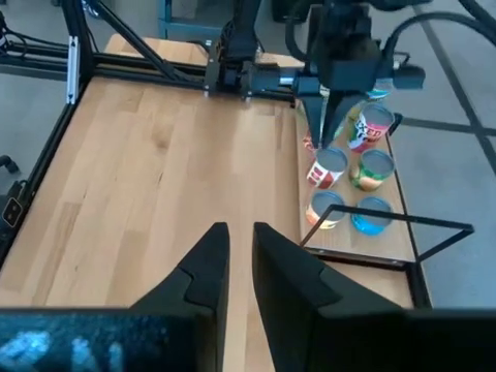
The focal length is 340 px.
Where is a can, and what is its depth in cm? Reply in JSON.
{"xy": [373, 169], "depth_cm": 62.1}
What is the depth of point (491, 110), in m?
2.29
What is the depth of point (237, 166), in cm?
72.9
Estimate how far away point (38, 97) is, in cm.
193.0
